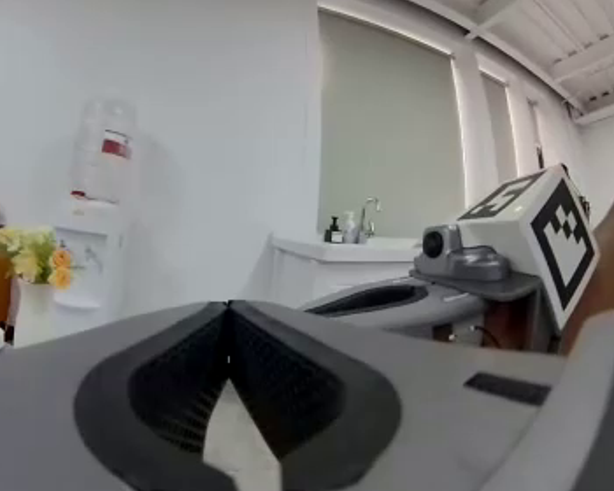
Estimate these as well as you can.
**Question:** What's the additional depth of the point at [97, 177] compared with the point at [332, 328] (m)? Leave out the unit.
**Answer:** 0.75

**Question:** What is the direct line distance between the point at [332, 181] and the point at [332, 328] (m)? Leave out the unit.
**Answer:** 1.63

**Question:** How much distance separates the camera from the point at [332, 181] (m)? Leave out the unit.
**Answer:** 1.66

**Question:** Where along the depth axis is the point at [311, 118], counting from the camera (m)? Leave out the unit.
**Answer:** 1.46

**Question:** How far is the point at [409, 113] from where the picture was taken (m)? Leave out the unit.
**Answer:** 1.92

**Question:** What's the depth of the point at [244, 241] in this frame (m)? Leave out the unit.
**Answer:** 1.37

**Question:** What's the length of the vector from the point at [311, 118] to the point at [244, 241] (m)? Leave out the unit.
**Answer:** 0.81

